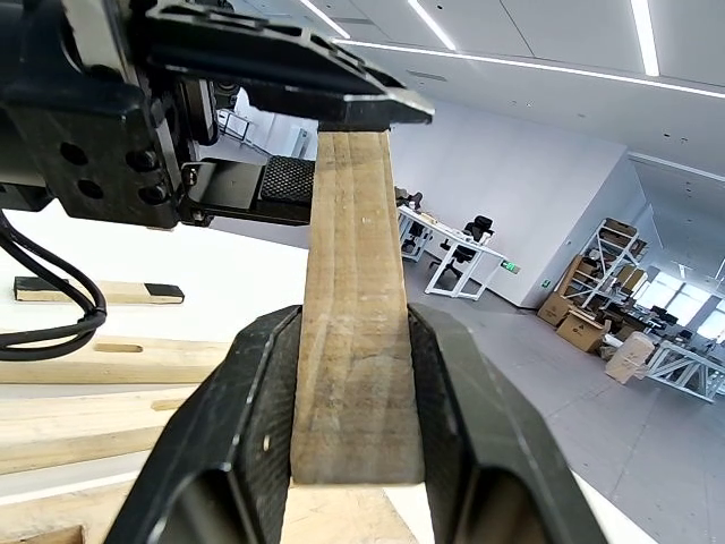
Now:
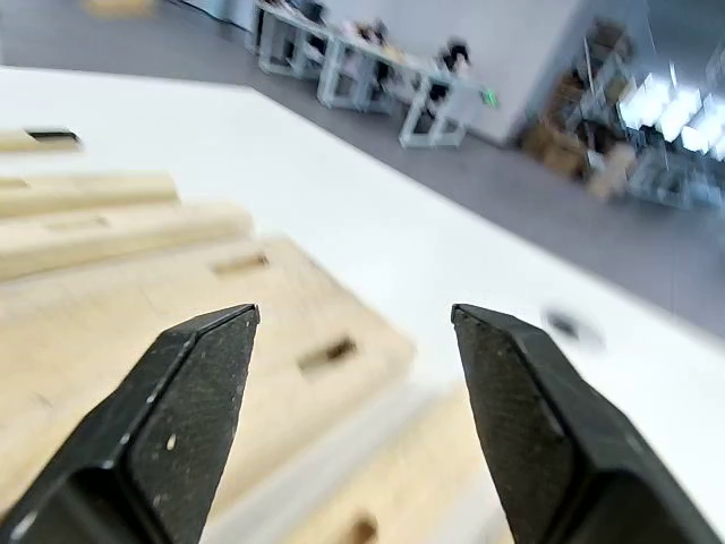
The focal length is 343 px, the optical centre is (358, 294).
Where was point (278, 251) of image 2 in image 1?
hidden
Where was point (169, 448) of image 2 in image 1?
on the gripper
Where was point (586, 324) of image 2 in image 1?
out of view
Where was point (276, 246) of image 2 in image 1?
hidden
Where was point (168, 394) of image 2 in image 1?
on the gripper
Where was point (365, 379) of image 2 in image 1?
out of view
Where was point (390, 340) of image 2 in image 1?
out of view
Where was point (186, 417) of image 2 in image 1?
on the gripper
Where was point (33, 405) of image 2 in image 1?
out of view
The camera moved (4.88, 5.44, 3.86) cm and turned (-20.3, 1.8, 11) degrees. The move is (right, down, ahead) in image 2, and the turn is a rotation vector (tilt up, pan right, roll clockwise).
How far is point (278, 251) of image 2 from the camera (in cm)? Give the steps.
Match in image 1: hidden, so can't triangulate
Estimated depth ≈ 23.8 cm
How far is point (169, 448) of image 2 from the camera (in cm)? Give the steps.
Match in image 1: it moves with the camera, so can't triangulate
Estimated depth ≈ 6.0 cm
